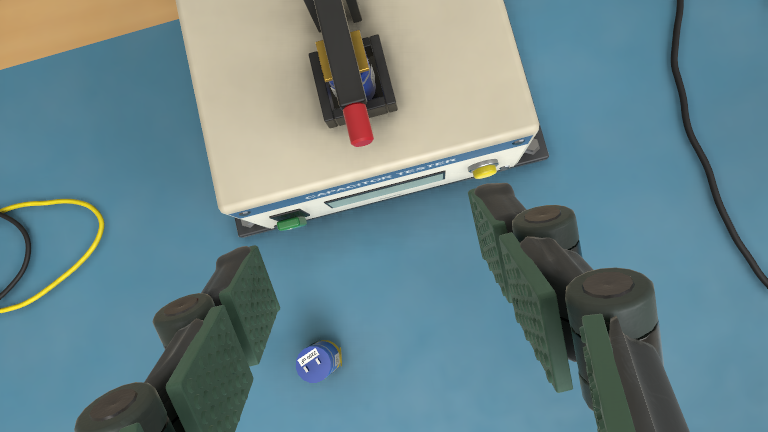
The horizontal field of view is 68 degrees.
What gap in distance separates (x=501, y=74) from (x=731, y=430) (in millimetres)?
302

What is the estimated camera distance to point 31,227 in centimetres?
47.4

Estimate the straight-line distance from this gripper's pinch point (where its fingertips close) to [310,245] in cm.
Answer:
28.6

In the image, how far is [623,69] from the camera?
1.452 ft

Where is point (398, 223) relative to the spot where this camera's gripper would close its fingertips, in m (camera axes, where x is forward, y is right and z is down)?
(0.276, 0.015, -0.012)

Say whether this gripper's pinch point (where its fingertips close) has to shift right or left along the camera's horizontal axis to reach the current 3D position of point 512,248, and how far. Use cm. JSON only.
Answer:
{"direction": "right", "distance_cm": 3.4}

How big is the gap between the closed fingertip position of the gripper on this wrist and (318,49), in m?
0.171

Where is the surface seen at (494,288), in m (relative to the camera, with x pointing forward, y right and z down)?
(0.433, 0.083, 0.055)

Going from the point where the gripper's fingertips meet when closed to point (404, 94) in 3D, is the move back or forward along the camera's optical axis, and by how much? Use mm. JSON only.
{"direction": "forward", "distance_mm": 174}

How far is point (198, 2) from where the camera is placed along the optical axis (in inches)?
14.31

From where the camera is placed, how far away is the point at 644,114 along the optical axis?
43.7cm

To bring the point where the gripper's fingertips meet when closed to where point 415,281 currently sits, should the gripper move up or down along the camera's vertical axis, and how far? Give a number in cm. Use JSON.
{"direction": "down", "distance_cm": 3.2}

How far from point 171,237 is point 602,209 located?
1.108ft

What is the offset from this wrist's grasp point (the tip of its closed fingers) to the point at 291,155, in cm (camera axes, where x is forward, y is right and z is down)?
(17.6, -5.2, -5.4)

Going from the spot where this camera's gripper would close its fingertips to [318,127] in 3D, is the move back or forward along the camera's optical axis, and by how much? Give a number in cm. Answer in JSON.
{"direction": "forward", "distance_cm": 17.7}

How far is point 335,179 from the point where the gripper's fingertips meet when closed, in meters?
0.179

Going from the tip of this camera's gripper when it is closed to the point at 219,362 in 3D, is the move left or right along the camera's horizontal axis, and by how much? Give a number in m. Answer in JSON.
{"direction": "left", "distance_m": 0.036}

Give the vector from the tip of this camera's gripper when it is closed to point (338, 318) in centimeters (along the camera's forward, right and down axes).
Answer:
(27.2, -3.1, 6.1)

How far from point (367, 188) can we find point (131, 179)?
8.59 inches

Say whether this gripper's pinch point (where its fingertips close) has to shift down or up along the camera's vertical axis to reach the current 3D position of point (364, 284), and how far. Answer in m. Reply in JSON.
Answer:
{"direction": "down", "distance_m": 0.035}
